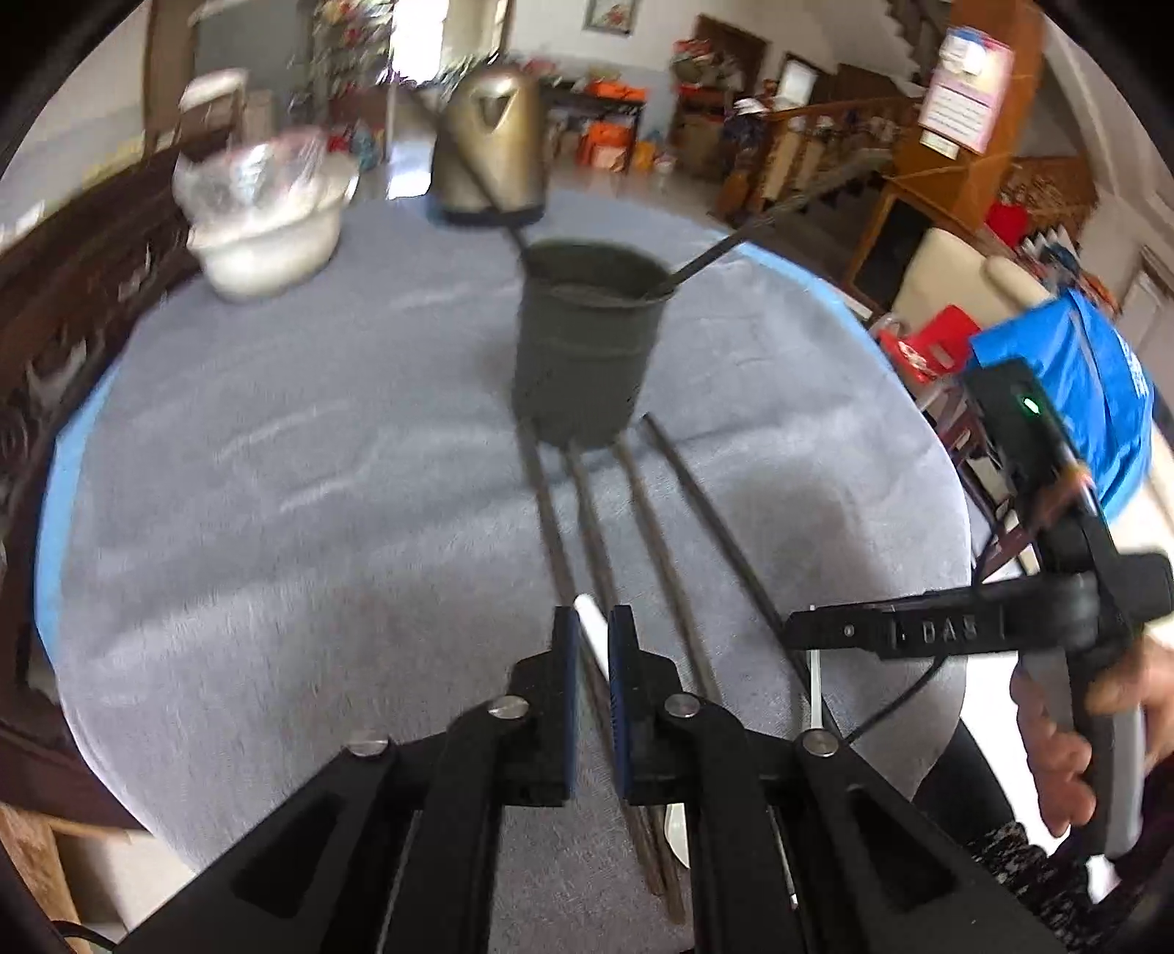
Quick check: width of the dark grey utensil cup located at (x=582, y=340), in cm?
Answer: 7.0
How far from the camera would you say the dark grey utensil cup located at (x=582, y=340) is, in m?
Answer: 0.205
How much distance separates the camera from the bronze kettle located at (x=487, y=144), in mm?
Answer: 373
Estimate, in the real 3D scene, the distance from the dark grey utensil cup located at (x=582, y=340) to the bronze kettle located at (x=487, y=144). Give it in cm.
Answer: 37.9
